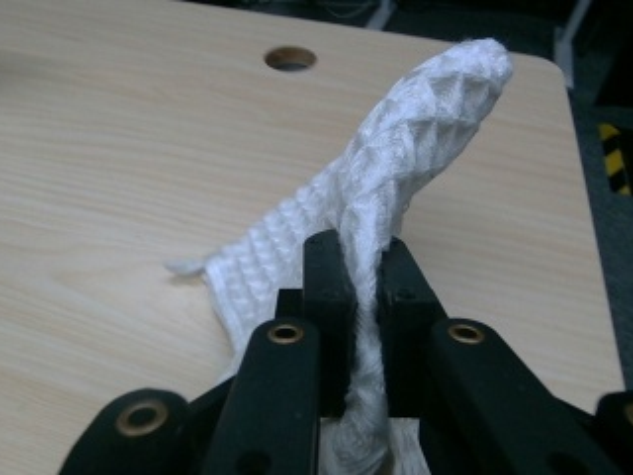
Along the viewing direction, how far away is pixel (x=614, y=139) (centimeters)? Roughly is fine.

151 cm

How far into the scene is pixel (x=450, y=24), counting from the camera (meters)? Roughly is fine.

1.90 m

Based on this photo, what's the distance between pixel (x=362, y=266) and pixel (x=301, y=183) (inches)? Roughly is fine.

8 in

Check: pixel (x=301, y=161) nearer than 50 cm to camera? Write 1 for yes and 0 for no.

1

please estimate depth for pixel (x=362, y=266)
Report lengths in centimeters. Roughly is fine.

9 cm

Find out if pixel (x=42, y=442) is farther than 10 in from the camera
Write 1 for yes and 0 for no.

0

